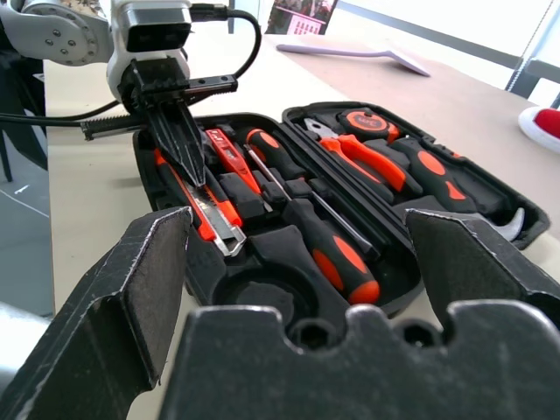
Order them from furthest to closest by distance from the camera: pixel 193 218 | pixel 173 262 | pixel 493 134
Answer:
pixel 493 134 > pixel 193 218 > pixel 173 262

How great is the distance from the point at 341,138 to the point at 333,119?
56mm

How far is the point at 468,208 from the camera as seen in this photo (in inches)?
10.95

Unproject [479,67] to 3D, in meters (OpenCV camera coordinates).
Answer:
(0.525, -0.360, 0.897)

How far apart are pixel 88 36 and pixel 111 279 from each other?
305 millimetres

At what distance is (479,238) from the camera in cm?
7.0

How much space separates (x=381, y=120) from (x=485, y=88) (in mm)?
418

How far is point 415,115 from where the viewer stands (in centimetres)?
50.8

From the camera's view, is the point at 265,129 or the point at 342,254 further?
the point at 265,129

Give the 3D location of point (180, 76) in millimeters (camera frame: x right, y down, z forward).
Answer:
(-76, -101, 269)

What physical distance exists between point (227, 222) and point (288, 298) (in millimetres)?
68

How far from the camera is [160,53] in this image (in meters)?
0.260

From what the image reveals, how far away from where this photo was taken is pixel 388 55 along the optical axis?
705 millimetres

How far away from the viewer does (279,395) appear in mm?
40

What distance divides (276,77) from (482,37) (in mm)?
644

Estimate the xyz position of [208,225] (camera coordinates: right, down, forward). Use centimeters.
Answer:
(-4.6, 1.3, 22.8)

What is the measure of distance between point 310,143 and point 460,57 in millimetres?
818

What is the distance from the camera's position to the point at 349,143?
336 millimetres

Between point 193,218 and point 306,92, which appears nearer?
point 193,218

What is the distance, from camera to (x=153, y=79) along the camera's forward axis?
25.6 cm

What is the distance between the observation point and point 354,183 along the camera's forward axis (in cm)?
27.9

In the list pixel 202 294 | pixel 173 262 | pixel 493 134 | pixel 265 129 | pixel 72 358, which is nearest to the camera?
pixel 72 358

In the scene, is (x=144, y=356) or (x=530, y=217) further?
(x=530, y=217)
